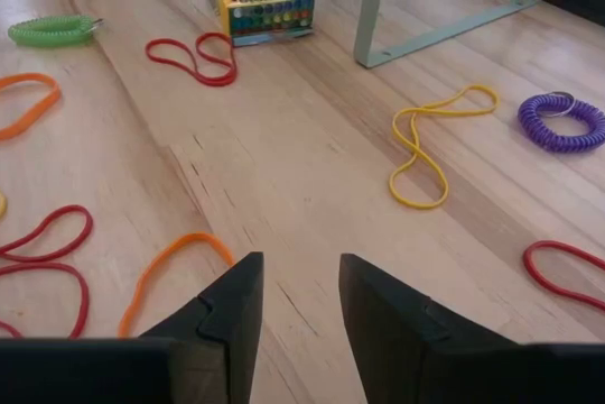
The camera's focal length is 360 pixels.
From where the fingers are now, what move reaches the purple coil at pixel 549,102? Give all three directions.
Options: left 170 millimeters, down 35 millimeters and forward 148 millimeters | right 170 millimeters, up 35 millimeters and forward 148 millimeters | left 170 millimeters, up 35 millimeters and forward 148 millimeters | right 170 millimeters, down 35 millimeters and forward 148 millimeters
right 170 millimeters, up 35 millimeters and forward 148 millimeters
From where the fingers are now, what move reaches the green coil at pixel 66,29? Give all three directions.
Options: right 182 millimeters, up 86 millimeters and forward 232 millimeters | left 182 millimeters, up 86 millimeters and forward 232 millimeters | right 182 millimeters, down 86 millimeters and forward 232 millimeters | left 182 millimeters, down 86 millimeters and forward 232 millimeters
left 182 millimeters, up 86 millimeters and forward 232 millimeters
From where the fingers are now, what move reaches the pale green perforated stand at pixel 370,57? Give all three directions.
Options: left 63 millimeters, up 63 millimeters and forward 203 millimeters | left 63 millimeters, down 63 millimeters and forward 203 millimeters | right 63 millimeters, down 63 millimeters and forward 203 millimeters | right 63 millimeters, up 63 millimeters and forward 203 millimeters
right 63 millimeters, up 63 millimeters and forward 203 millimeters
